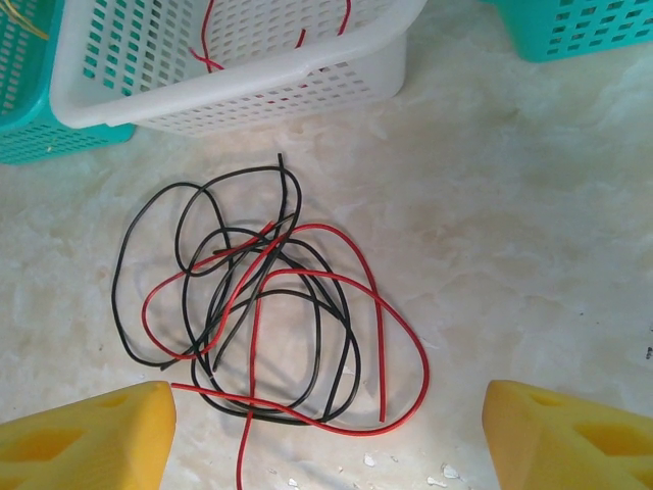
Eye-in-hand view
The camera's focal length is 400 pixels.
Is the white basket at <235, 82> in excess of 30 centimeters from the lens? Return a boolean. false
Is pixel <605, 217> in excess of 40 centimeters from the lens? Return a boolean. false
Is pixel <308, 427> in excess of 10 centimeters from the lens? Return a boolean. true
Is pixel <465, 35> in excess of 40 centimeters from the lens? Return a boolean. false
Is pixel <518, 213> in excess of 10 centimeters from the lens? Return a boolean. true
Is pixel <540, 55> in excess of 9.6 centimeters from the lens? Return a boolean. true
